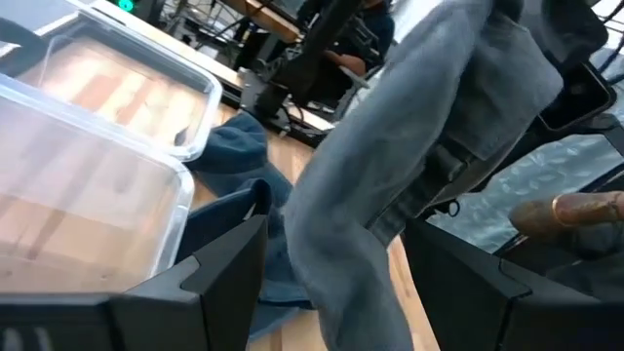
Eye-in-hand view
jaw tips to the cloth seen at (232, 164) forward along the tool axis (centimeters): 37.6
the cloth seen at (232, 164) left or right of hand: left
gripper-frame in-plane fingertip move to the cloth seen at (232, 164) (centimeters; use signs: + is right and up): (-13.9, -9.3)
